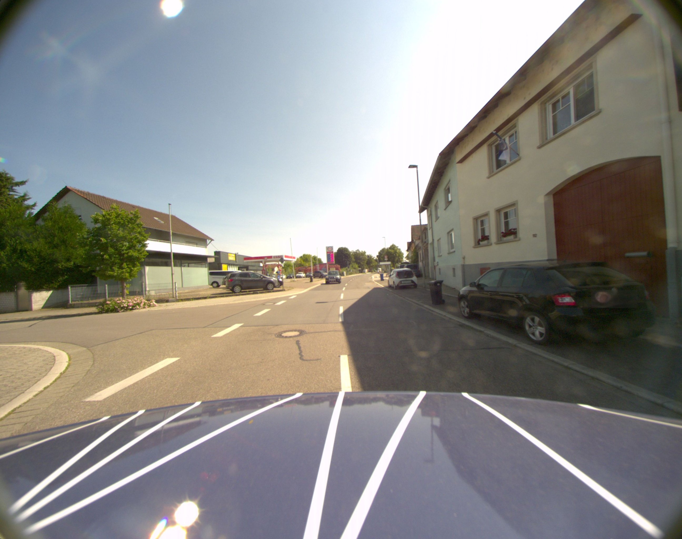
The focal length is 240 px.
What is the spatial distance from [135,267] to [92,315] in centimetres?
313

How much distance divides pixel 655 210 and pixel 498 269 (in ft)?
15.0

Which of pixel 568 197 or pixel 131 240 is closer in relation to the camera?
pixel 568 197

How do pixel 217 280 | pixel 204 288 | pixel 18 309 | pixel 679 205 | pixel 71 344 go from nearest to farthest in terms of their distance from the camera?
1. pixel 679 205
2. pixel 71 344
3. pixel 18 309
4. pixel 204 288
5. pixel 217 280

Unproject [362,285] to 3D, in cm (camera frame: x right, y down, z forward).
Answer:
(208, 143, 2485)

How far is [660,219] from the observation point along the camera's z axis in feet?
16.8

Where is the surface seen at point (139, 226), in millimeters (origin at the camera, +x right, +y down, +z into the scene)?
(-11917, -2659, 14089)

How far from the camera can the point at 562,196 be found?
23.4 ft

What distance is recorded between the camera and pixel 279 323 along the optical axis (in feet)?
26.8

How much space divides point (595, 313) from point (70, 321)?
1817 cm

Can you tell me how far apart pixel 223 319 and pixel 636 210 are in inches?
484

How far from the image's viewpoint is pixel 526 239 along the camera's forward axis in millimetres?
8186

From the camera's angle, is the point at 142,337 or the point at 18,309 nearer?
the point at 142,337

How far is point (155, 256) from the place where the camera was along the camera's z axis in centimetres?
2044

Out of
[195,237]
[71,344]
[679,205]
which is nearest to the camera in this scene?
[679,205]

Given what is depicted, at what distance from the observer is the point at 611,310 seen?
356 centimetres

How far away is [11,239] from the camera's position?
16051mm

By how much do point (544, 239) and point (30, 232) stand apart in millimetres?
29433

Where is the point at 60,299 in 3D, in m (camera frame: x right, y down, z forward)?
(-20.90, 2.01, 17.73)

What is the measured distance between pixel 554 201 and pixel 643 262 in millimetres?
2825

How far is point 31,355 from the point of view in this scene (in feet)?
18.5

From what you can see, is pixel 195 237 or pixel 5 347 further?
pixel 195 237

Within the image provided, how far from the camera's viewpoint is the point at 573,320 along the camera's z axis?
3747 millimetres
